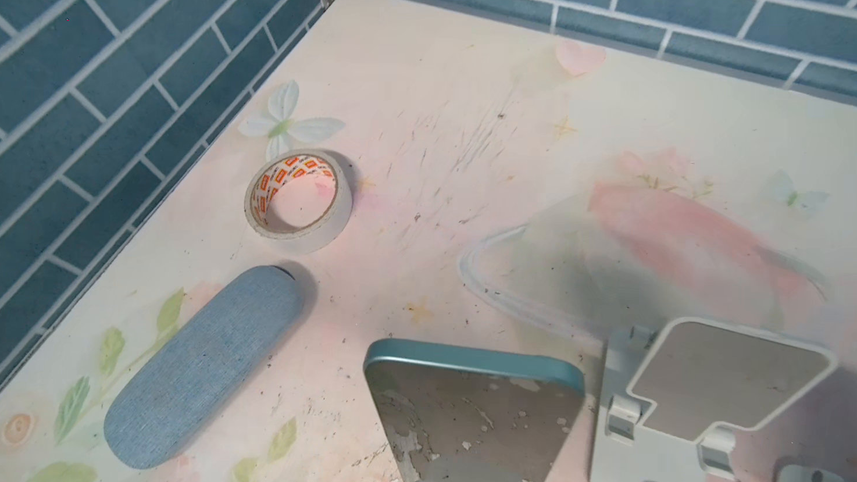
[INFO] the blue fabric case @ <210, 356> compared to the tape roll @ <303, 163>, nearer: blue fabric case
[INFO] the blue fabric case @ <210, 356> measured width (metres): 0.060
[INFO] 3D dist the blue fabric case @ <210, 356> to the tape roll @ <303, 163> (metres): 0.185
